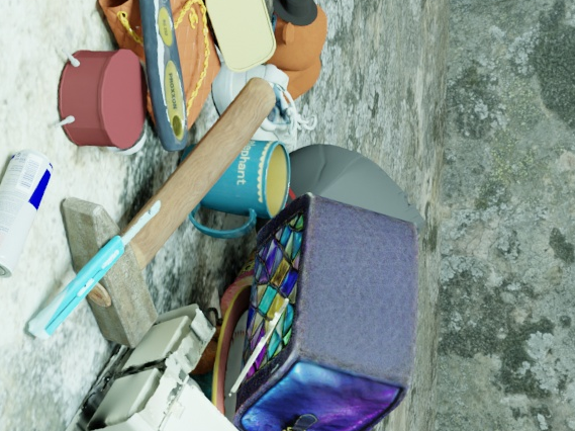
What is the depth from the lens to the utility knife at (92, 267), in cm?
75.4
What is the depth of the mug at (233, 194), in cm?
98.2
